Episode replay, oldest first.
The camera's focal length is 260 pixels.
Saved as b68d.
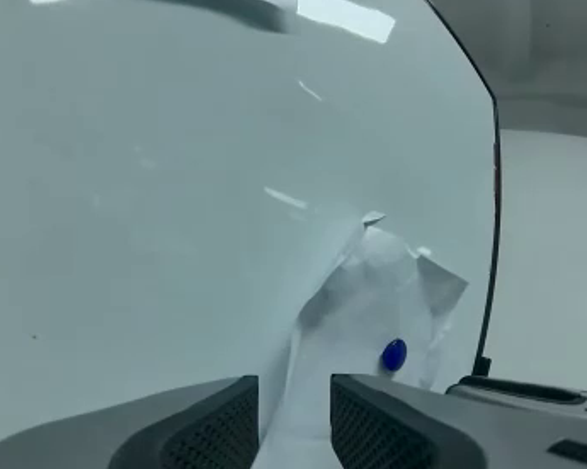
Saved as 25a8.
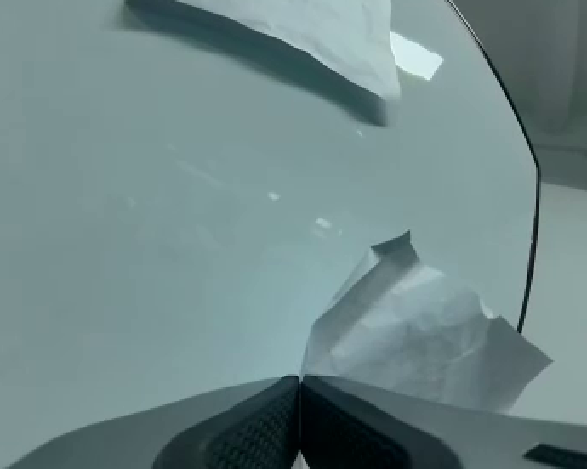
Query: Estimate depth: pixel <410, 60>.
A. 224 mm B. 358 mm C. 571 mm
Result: A
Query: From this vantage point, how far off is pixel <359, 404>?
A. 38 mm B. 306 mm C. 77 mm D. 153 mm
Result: C
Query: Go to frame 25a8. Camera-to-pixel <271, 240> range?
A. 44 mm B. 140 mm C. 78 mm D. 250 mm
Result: B
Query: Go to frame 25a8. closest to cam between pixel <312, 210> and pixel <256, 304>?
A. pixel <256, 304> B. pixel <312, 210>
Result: A
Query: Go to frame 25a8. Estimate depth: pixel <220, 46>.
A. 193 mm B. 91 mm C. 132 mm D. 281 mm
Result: C
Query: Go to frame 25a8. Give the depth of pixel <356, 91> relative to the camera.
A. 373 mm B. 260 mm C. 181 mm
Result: C
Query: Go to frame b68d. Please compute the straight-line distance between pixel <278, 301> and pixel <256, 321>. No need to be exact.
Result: 18 mm
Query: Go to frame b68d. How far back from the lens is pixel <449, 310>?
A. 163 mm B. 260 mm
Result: B
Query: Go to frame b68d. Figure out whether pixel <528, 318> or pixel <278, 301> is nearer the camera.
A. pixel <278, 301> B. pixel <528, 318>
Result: A
